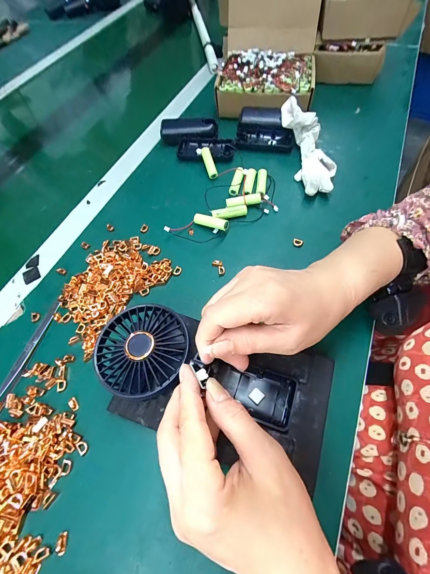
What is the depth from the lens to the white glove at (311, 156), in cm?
40.0
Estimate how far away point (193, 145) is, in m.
0.454
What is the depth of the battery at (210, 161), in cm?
42.6
